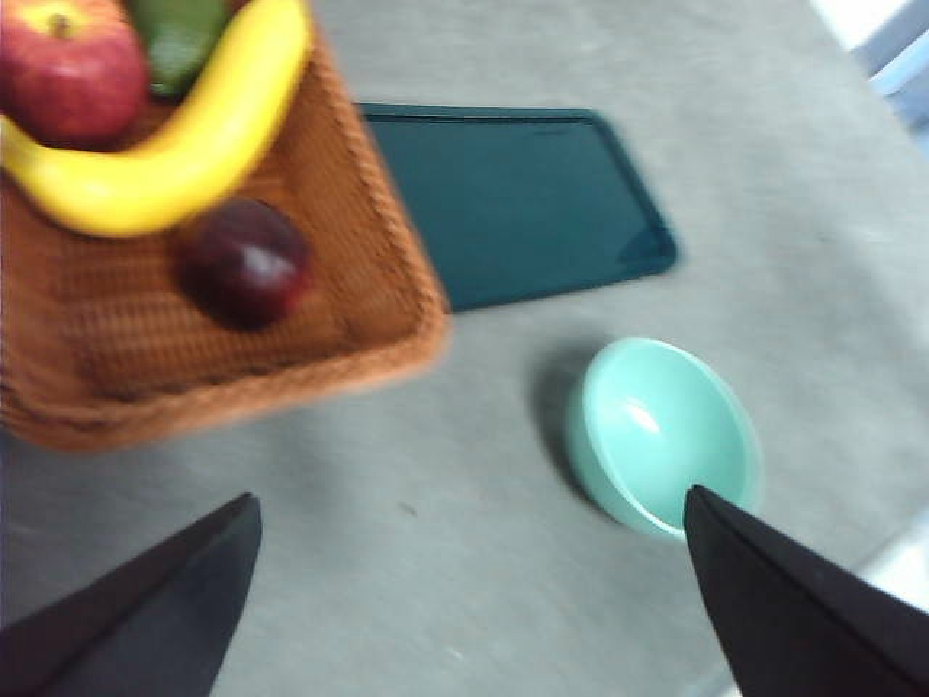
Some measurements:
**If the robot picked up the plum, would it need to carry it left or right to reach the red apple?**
Left

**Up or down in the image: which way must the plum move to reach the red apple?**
Up

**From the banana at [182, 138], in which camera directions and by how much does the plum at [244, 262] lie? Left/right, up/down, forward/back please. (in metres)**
Right: 0.041m, down: 0.065m, back: 0.029m

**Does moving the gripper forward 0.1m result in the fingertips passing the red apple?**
No

